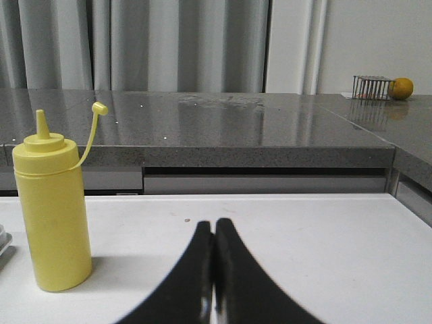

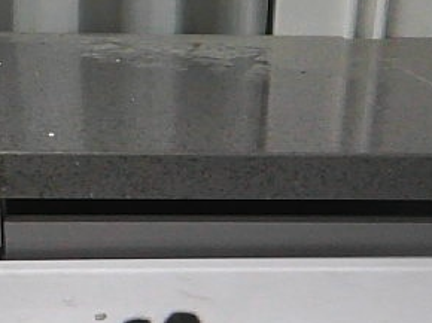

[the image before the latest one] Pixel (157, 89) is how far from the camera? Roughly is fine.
119 centimeters
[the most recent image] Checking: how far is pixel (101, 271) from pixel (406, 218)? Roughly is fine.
26 centimeters
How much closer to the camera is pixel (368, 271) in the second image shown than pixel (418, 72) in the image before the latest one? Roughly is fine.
61 centimeters
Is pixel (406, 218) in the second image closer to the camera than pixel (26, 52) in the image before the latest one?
yep
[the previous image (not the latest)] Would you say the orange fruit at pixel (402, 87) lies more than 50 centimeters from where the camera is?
yep
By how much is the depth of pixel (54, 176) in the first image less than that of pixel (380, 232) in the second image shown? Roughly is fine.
31 centimeters
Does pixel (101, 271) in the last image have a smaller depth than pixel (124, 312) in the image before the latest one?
nope
